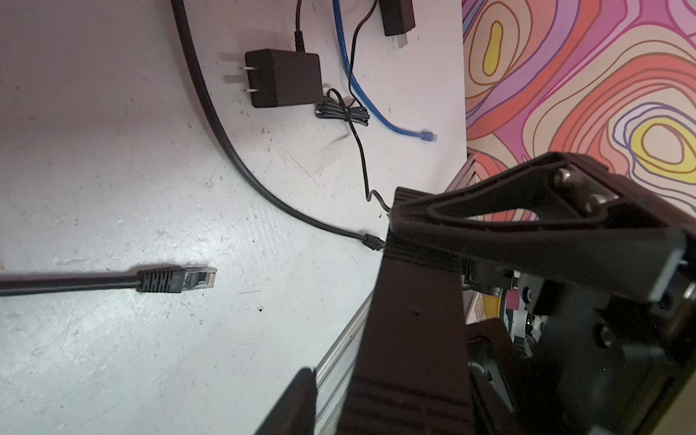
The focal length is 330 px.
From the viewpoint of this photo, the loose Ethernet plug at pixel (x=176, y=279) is 21 cm away.
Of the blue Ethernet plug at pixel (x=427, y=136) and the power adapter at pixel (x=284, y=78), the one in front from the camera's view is the power adapter.
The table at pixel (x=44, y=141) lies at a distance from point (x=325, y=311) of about 24 cm.
